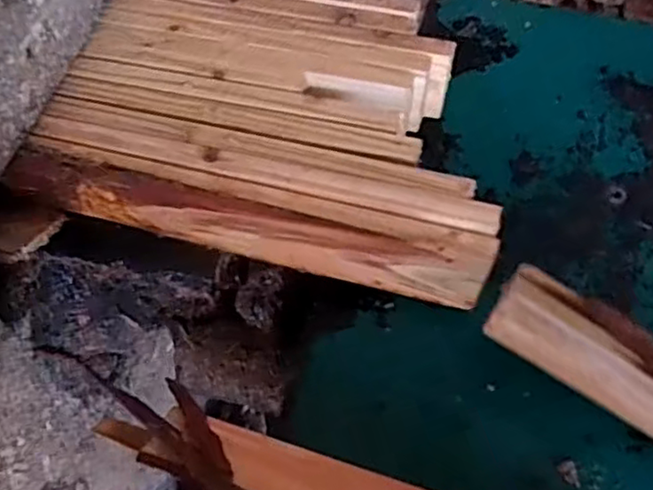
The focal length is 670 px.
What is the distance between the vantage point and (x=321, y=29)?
585 mm

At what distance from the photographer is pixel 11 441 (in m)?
0.565

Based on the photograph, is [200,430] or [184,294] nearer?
[200,430]

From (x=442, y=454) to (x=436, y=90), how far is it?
0.305m

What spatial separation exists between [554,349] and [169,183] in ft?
0.961

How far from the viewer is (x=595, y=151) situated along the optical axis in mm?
632

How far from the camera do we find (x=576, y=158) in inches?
24.70

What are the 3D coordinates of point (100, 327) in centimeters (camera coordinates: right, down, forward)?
(-20.9, 7.7, 61.3)

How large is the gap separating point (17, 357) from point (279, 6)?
0.378 metres

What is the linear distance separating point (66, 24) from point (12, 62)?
0.239 feet

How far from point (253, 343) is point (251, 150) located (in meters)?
0.171

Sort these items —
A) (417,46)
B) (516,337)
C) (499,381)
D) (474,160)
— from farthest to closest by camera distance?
(474,160) > (417,46) > (499,381) > (516,337)

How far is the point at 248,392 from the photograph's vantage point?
2.021ft

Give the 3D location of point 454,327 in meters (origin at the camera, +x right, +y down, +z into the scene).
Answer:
(0.100, 0.064, 0.535)

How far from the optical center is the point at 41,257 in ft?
1.820

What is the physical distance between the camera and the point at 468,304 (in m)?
0.518

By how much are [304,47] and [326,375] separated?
0.275 metres

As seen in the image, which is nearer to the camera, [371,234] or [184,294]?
[371,234]

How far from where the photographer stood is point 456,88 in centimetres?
66.9

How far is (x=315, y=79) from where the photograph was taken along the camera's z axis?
558mm

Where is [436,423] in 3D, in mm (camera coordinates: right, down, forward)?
(80, 131, 501)

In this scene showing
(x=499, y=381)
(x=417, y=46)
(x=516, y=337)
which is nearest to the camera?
(x=516, y=337)

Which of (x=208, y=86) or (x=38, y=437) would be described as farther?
(x=38, y=437)
